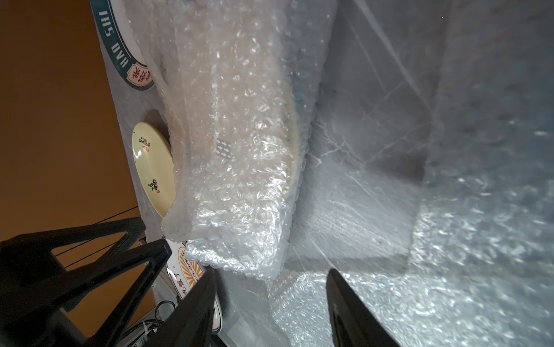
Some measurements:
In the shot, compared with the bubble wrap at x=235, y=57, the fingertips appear lower.
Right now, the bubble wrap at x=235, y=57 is 12 cm from the gripper tips.
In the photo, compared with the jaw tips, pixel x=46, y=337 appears lower.
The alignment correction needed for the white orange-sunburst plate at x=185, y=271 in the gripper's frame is 17 cm left and 24 cm down.
